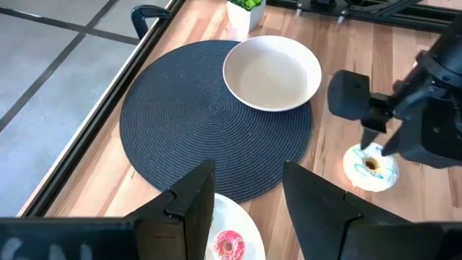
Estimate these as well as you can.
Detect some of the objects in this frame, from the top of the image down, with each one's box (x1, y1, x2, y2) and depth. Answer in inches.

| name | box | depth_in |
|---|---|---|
| white bowl | [223, 35, 322, 112] | 20.2 |
| dark blue round placemat | [120, 40, 312, 202] | 18.5 |
| white plate | [206, 194, 266, 260] | 14.3 |
| pink frosted donut | [213, 230, 245, 260] | 13.3 |

